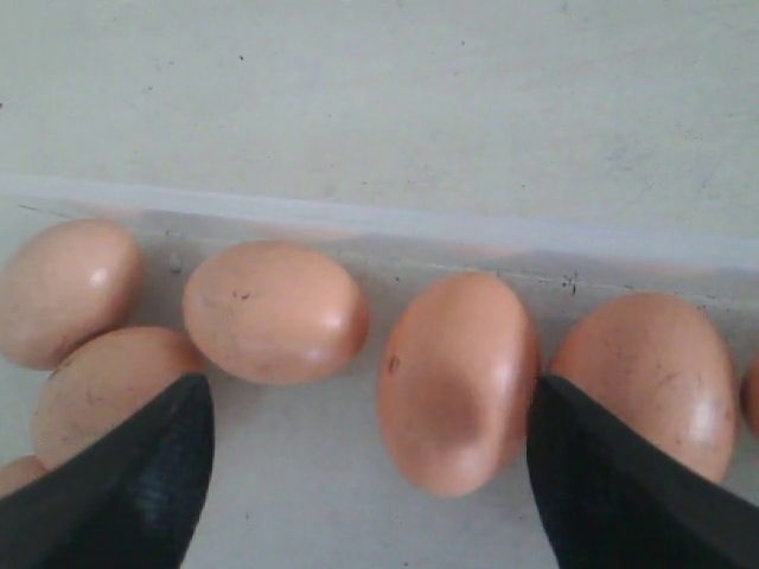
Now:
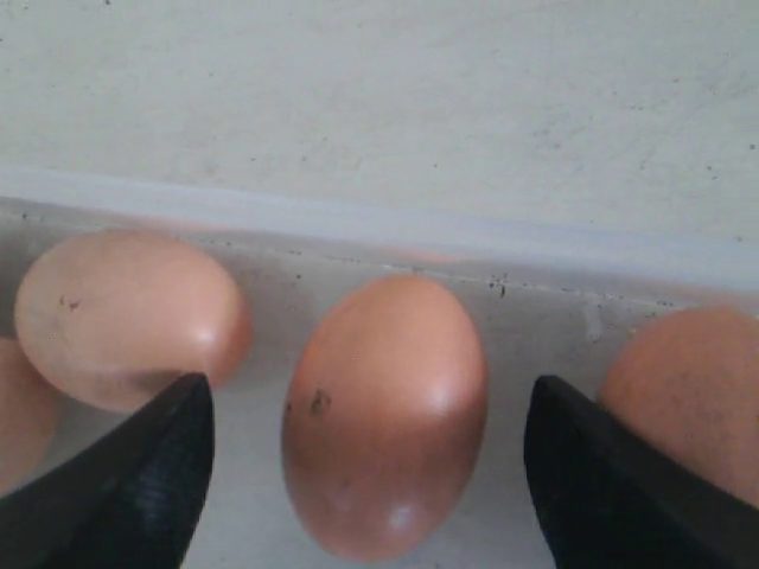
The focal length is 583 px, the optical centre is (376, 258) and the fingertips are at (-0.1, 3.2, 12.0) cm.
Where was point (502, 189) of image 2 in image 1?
[579, 204]
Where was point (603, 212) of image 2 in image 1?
[668, 223]
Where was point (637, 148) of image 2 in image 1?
[698, 170]
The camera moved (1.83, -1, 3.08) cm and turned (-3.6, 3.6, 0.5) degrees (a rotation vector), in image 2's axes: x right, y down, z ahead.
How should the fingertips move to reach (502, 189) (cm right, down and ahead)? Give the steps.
Match in image 1: (579, 204)
Lens distortion: small
Corrected for the turn = (579, 204) rotated by (3.6, -3.6, -0.5) degrees = (540, 167)
Disparity in x = 540 - 502 = 38 px
Pixels from centre = 540 - 376 = 164 px
Depth = (focal length * move right - pixels from centre * move ahead) / disparity = (583 * 1.83 - 164 * 3.08) / 38 = (1066.89 - 505.12) / 38 = 561.77 / 38 = 14.8 cm
Right of the camera = (x - centre x) * depth / focal length = (502 - 376) * 14.8 / 583 = 3.2 cm
Down from the camera = (y - centre y) * depth / focal length = (189 - 258) * 14.8 / 583 = -1.8 cm
From the fingertips = (right, down, depth) - fingertips = (3.2, -1.8, 14.8) - (-0.1, 3.2, 12.0) = (3.3, -5.0, 2.8) cm
If I closed now, would that point be between the fingertips? no
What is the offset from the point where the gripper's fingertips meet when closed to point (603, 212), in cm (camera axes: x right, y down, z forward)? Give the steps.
Match in image 1: (668, 223)
Lens distortion: small
Corrected for the turn = (668, 223) rotated by (3.6, -3.6, -0.5) degrees = (625, 185)
Disparity in y = 185 - 212 = -27 px
Pixels from centre = 185 - 258 = -73 px
Depth = (focal length * move down - pixels from centre * move ahead) / disparity = (583 * (-1) - (-73) * 3.08) / (-27) = (-583 - (-224.84)) / (-27) = -358.16 / (-27) = 13.3 cm
Right of the camera = (x - centre x) * depth / focal length = (603 - 376) * 13.3 / 583 = 5.2 cm
Down from the camera = (y - centre y) * depth / focal length = (212 - 258) * 13.3 / 583 = -1.0 cm
From the fingertips = (right, down, depth) - fingertips = (5.2, -1.0, 13.3) - (-0.1, 3.2, 12.0) = (5.3, -4.2, 1.3) cm
If I closed now, would that point be between the fingertips? no
